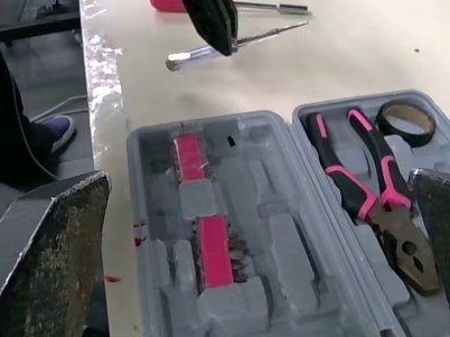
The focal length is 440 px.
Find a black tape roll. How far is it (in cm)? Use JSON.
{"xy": [401, 110], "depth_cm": 33.9}
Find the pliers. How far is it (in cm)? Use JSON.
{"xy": [386, 213], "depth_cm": 27.7}
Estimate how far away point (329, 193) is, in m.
0.287
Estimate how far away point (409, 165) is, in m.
0.306
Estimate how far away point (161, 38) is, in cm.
45.3
